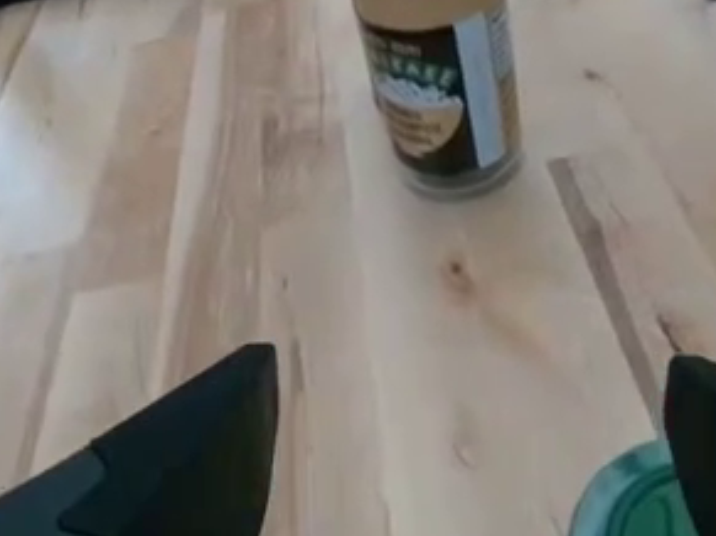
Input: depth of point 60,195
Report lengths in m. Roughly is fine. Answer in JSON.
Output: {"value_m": 0.43}
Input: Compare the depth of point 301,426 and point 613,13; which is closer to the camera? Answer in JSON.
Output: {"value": "point 301,426"}
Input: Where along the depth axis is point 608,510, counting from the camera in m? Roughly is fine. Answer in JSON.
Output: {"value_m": 0.13}
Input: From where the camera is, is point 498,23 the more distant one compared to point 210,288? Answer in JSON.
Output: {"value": false}
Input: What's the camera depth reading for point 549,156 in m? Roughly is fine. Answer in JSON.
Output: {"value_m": 0.36}
